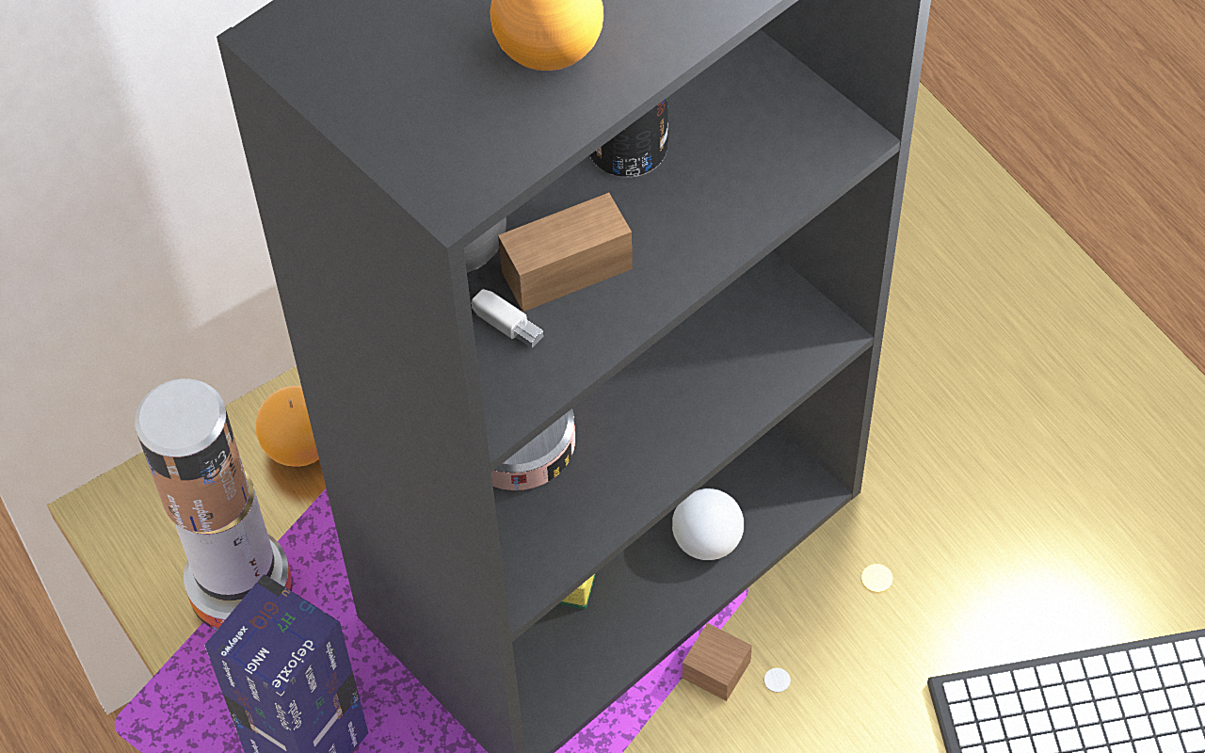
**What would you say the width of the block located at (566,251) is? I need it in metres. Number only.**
0.05

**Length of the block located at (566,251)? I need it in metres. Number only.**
0.08

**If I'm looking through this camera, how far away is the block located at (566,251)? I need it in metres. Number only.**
1.49

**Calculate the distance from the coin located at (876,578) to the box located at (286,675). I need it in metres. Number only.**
0.52

